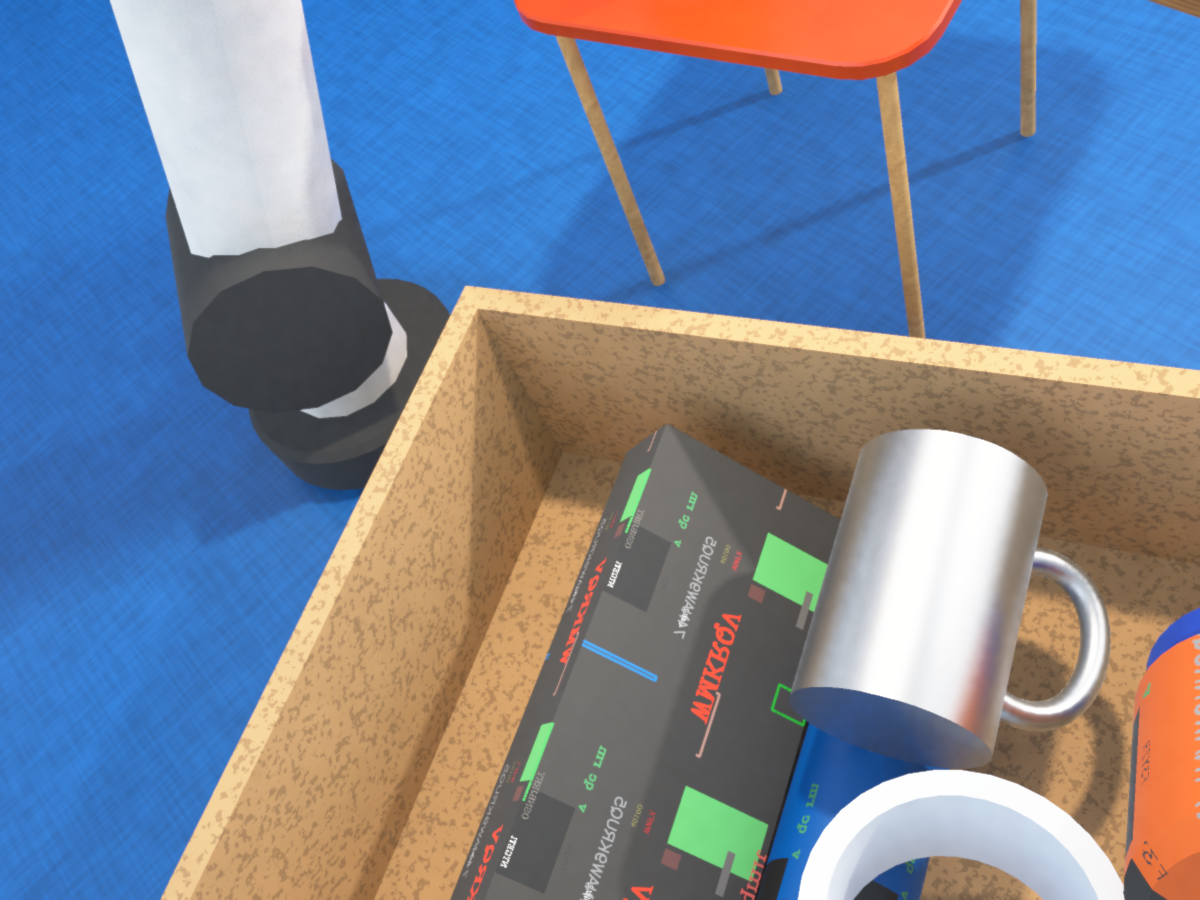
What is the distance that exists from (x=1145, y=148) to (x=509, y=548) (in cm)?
37.4

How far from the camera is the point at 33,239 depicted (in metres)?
0.833

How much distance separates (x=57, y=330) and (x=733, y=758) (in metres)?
0.548

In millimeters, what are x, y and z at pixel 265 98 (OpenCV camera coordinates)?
(-130, -137, 468)

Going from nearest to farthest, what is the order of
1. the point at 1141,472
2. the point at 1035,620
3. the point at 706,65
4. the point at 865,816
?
1. the point at 865,816
2. the point at 1141,472
3. the point at 1035,620
4. the point at 706,65

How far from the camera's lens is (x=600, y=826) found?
422 millimetres

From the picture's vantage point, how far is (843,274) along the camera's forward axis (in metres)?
0.615

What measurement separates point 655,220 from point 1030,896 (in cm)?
39.5

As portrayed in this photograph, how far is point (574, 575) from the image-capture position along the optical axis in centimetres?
56.3

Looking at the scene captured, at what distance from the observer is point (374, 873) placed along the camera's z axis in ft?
1.656

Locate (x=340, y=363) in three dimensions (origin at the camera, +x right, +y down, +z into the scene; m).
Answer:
(-0.122, -0.041, 0.564)

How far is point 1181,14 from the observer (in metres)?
0.642

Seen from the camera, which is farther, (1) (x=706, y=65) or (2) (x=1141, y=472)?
(1) (x=706, y=65)

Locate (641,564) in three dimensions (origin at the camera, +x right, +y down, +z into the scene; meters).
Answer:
(0.016, 0.043, 0.457)

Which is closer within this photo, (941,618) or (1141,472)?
(941,618)

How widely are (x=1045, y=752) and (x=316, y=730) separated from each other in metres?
0.278

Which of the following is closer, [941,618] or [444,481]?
[941,618]

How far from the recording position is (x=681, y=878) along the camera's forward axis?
42.8 centimetres

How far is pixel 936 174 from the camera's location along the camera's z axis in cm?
63.2

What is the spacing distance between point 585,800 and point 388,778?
0.384 feet

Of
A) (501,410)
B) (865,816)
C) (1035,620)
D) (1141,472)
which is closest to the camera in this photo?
(865,816)

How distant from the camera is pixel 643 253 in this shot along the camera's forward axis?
626 mm

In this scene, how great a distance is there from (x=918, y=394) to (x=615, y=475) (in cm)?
18.0
